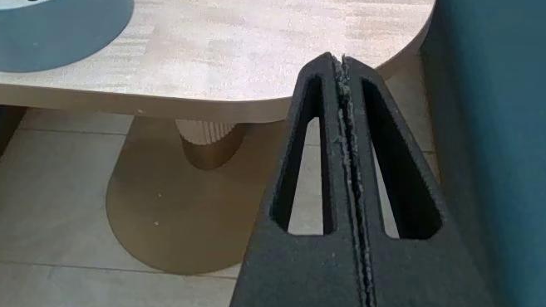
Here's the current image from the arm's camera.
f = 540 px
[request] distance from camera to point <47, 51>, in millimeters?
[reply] 326
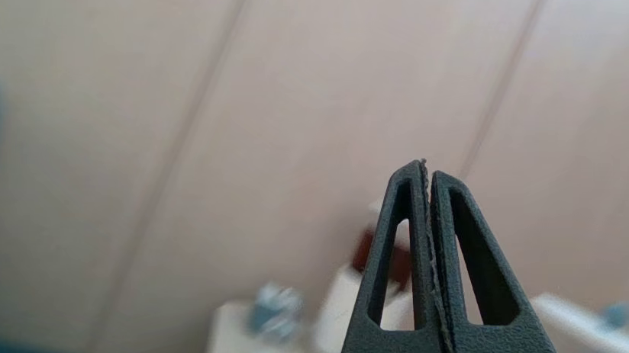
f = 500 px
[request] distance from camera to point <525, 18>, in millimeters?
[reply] 1579
